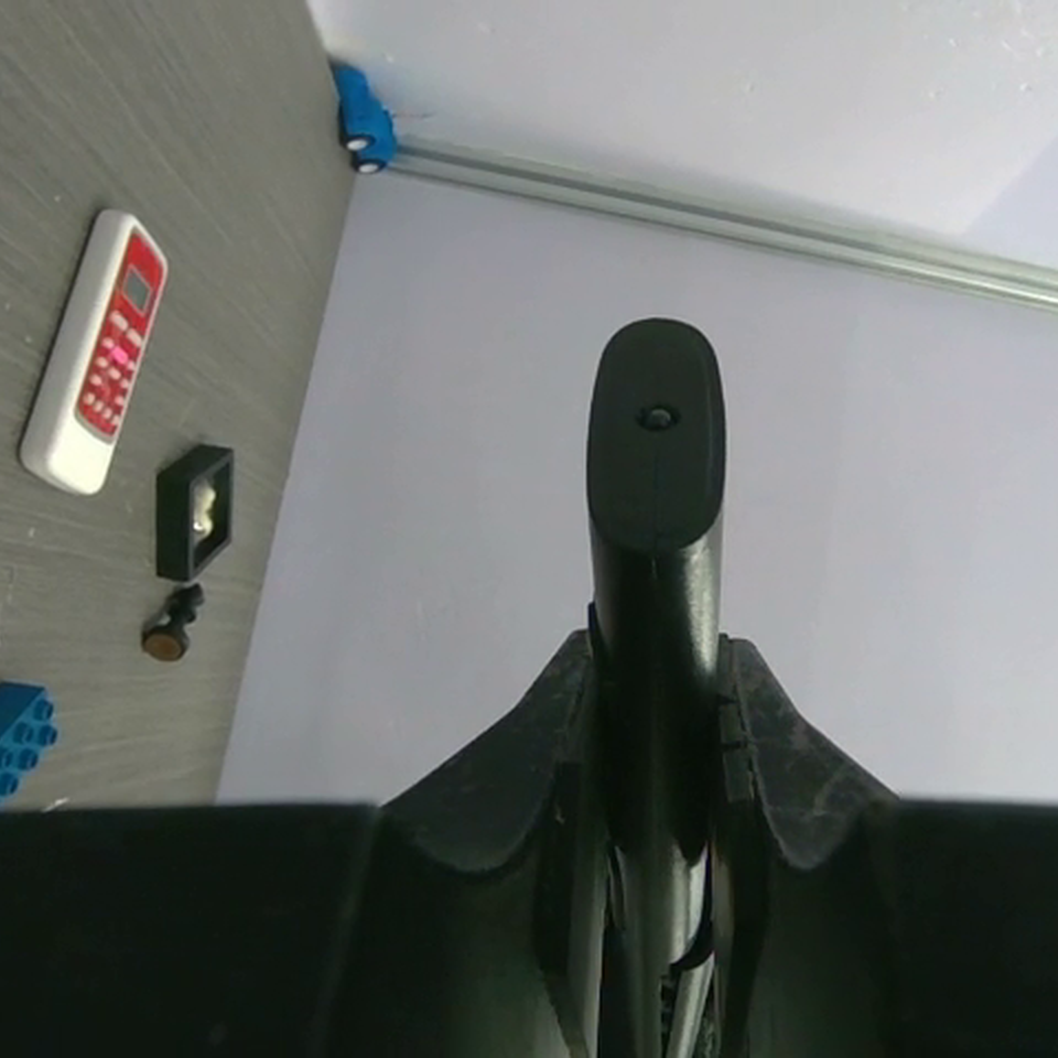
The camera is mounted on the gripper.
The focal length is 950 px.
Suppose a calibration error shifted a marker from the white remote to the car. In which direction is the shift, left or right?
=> Right
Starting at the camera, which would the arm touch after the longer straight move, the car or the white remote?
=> The car
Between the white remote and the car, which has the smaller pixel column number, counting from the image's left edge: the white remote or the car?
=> The white remote
